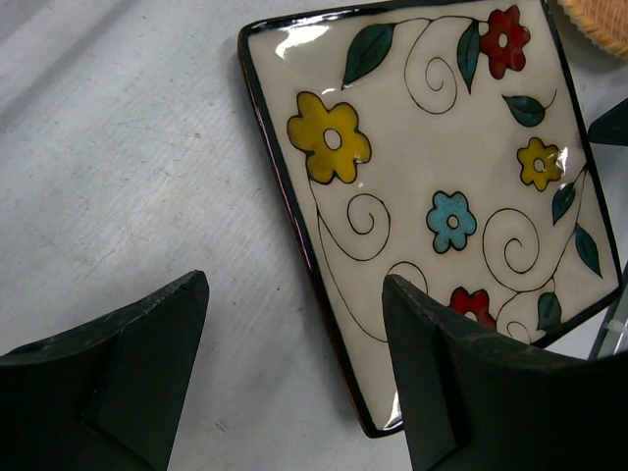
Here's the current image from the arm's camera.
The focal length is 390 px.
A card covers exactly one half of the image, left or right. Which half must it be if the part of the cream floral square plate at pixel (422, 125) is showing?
Left.

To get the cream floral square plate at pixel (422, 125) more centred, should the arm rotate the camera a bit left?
No.

